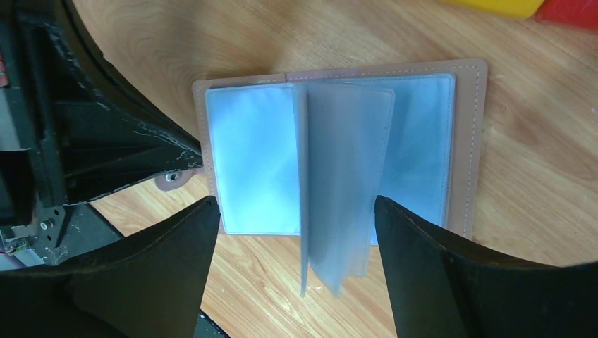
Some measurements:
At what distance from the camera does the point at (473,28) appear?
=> ~137 mm
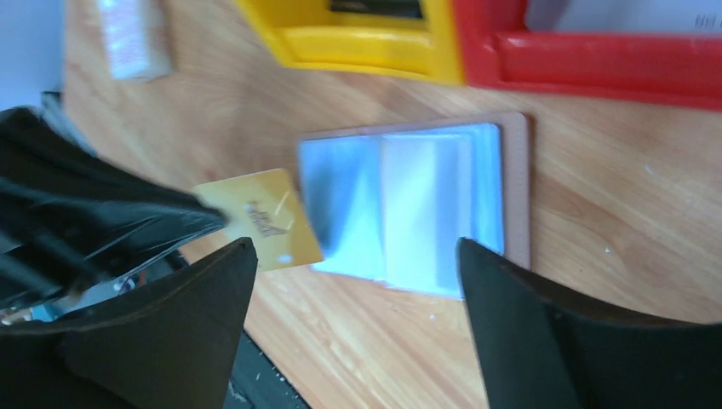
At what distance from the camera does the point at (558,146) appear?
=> ~174 mm
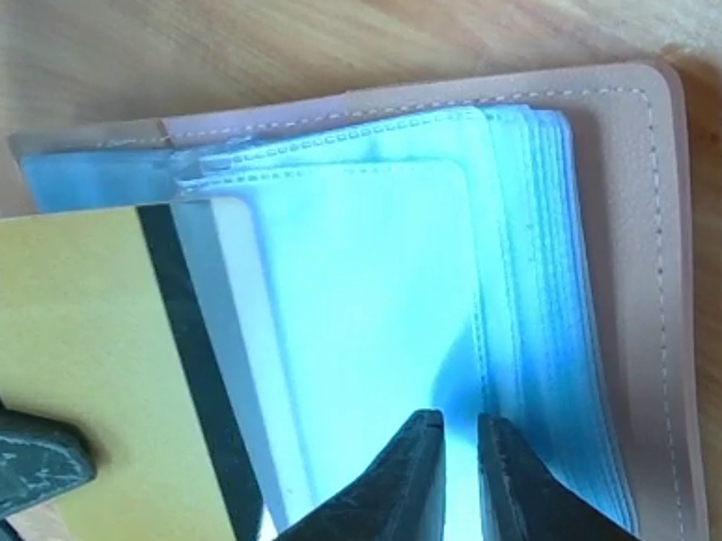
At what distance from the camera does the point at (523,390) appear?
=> ~132 mm
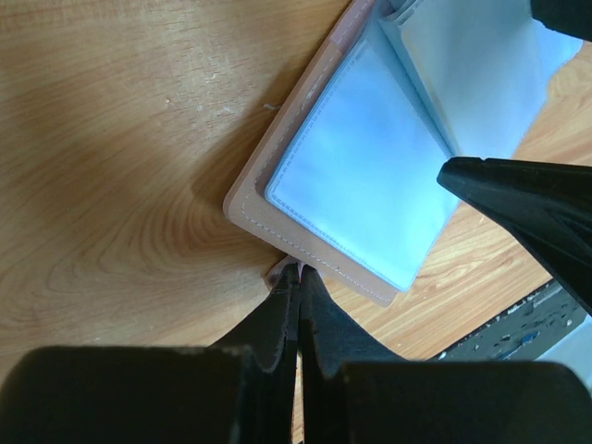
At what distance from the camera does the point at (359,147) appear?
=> ~125 mm
